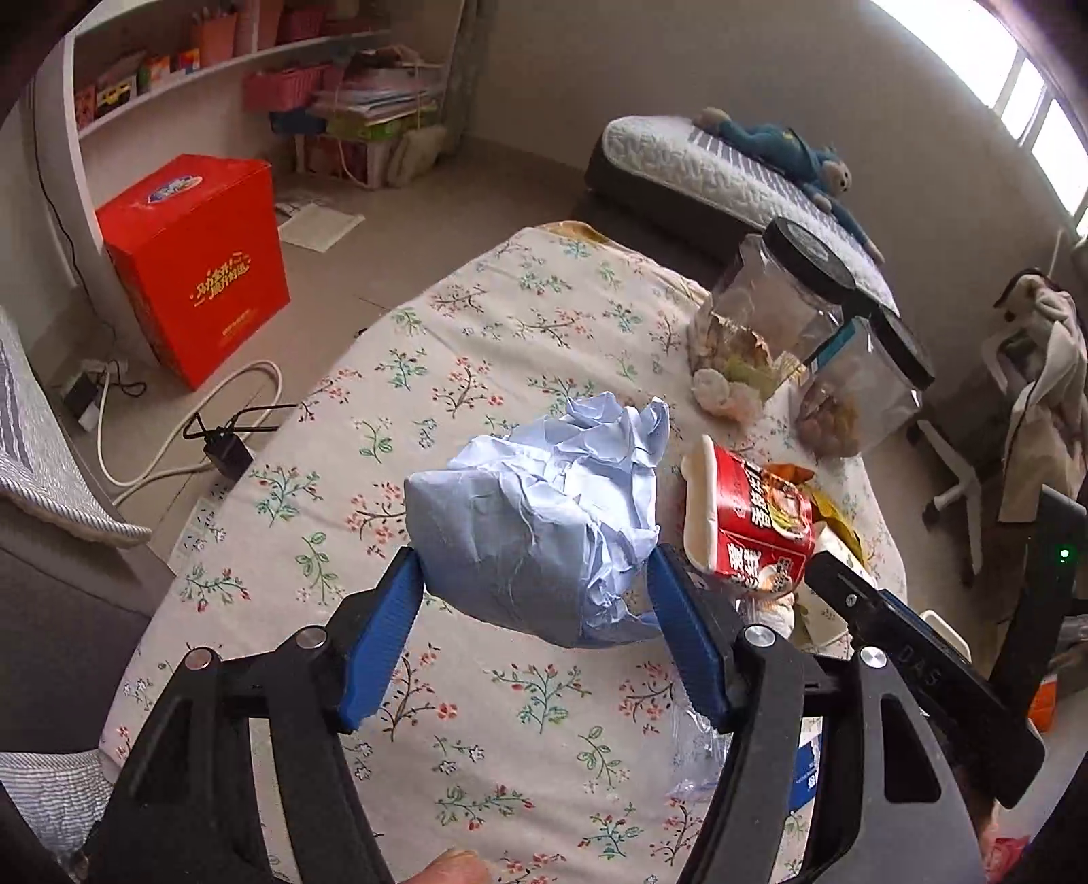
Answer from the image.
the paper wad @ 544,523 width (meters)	0.070
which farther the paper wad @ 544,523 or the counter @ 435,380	counter
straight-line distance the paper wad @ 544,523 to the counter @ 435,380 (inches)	9.2
